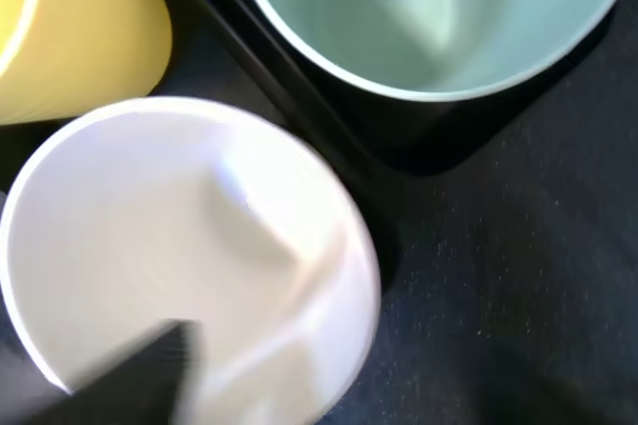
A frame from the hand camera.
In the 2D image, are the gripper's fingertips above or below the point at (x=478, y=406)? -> Above.
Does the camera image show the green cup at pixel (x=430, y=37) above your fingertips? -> Yes.
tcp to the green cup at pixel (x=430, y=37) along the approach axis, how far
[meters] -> 0.102 m.
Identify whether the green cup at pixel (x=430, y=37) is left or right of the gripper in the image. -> Right.
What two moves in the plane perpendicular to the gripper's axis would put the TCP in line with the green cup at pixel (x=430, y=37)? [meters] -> Right 0.037 m, up 0.063 m.
